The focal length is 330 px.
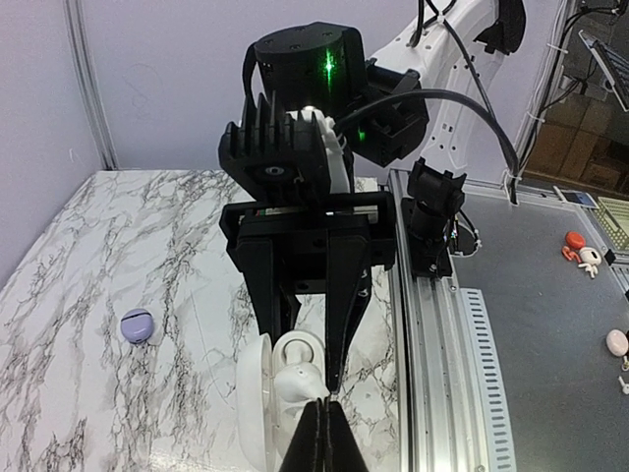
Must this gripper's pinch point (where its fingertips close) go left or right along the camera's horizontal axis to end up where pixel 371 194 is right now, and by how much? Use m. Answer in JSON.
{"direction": "right", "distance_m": 0.027}

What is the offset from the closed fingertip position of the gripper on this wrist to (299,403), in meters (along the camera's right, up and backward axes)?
(-0.010, -0.017, -0.041)

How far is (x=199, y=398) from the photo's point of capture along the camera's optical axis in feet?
1.144

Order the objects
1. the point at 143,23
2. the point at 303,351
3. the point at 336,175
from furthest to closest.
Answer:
the point at 143,23 > the point at 336,175 > the point at 303,351

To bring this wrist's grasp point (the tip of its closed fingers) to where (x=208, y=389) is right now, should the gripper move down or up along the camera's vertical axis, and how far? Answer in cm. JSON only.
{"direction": "down", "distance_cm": 12.4}

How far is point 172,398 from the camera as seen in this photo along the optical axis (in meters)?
0.344

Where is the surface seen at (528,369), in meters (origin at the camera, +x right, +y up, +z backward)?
(0.295, -0.179, -0.385)

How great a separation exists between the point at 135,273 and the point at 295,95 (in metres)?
0.431

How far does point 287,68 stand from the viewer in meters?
0.175

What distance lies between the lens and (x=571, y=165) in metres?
2.263

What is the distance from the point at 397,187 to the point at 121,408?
0.637 m

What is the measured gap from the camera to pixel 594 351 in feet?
1.298

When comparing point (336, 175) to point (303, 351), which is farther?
point (336, 175)

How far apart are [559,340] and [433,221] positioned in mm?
288

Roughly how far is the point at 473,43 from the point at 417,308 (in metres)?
0.364

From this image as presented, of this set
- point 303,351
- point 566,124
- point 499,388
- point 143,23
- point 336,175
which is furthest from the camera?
point 566,124

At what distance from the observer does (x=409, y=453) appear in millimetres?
310

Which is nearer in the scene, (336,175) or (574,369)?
(336,175)

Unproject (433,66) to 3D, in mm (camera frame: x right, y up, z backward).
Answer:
(101, 157, -256)

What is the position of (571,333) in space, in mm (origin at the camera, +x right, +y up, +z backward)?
(411, -149, -423)

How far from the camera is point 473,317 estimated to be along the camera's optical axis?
0.450 meters

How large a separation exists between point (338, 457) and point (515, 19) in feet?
1.428

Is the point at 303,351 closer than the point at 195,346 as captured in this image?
Yes

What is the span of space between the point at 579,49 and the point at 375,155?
615 mm

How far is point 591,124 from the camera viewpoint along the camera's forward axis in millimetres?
1978

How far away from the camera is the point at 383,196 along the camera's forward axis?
0.586ft

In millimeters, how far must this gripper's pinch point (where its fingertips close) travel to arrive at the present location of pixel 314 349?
50
